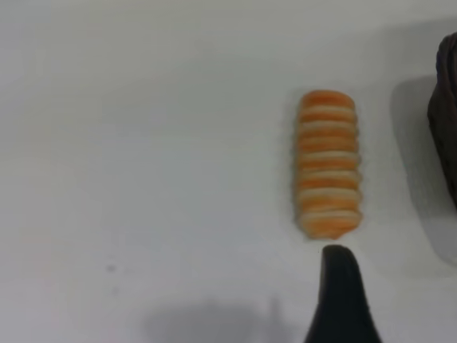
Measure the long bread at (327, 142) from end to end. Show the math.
True size ≈ 14.8 cm
Endpoints: (327, 90), (327, 238)
Size in the image = 238 - 90 = 148 px
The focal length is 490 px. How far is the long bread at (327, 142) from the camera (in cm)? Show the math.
Distance = focal length · true size / size in the image = 490 · 14.8 / 148 = 49.0 cm
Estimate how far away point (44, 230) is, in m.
0.464
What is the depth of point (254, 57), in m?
0.530
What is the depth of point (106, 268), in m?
0.455
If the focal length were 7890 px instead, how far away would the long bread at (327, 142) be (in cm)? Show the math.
Distance = focal length · true size / size in the image = 7890 · 14.8 / 148 = 789.0 cm
